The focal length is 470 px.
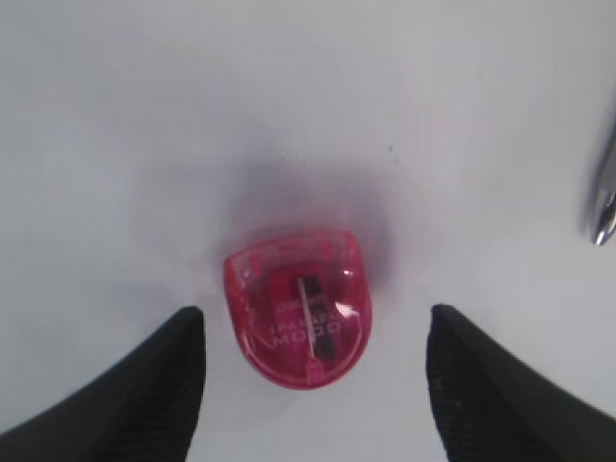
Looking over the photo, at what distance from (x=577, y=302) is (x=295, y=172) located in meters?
0.099

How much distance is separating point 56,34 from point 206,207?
0.053 metres

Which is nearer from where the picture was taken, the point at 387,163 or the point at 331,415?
the point at 387,163

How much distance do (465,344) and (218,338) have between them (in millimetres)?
73

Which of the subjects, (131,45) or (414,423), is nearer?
(131,45)

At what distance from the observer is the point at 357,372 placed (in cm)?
14.8

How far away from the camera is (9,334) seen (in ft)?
0.427

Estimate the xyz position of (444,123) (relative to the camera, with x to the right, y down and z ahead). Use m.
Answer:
(0.037, -0.025, 0.129)

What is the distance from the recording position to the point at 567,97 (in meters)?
0.131

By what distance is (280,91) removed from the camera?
12.1cm

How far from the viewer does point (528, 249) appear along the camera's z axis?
5.63 inches

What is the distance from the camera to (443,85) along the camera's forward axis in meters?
0.126

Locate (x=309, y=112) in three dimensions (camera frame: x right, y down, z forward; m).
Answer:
(0.000, -0.027, 0.123)

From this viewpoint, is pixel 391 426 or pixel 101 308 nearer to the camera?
pixel 101 308

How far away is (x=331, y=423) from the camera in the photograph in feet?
0.499

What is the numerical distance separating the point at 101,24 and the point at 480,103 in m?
0.097

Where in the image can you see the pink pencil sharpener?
(295, 318)

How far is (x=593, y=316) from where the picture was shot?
0.152 metres
